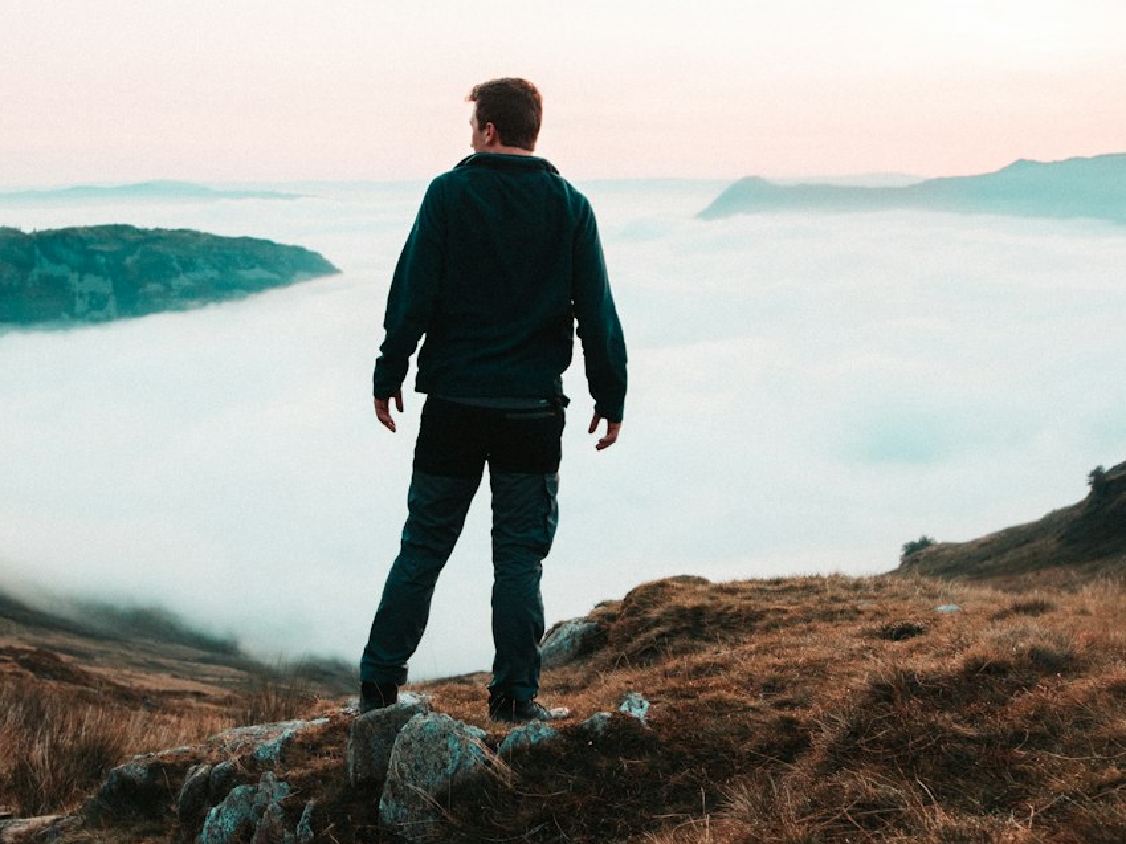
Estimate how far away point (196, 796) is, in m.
6.062
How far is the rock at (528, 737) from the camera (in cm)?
519.5
